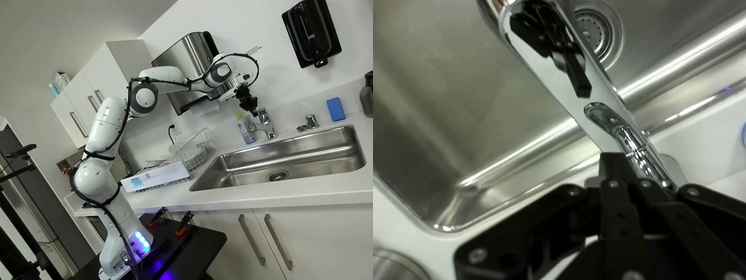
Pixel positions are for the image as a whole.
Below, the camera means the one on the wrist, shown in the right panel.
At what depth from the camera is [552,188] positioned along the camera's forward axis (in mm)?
402

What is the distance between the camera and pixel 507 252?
0.285ft

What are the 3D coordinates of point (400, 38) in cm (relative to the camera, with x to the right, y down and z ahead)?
(-25.2, -16.0, 45.4)

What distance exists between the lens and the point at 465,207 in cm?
47.4

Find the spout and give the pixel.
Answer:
(557,85)

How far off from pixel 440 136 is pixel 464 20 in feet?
0.696

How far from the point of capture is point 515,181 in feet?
1.553

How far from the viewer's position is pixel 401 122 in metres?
0.506

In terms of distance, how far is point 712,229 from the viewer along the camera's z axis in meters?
0.109

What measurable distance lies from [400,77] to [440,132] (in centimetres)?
11.2

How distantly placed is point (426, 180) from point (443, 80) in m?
0.179

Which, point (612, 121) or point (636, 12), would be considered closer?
point (612, 121)

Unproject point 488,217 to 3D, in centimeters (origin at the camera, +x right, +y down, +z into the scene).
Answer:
(-10.9, 12.0, 43.8)

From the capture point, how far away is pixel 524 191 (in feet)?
1.427

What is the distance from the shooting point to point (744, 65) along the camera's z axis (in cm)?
35.4

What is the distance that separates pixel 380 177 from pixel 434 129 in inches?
5.02

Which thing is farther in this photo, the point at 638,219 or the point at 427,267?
the point at 427,267

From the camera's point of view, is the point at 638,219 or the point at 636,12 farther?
the point at 636,12
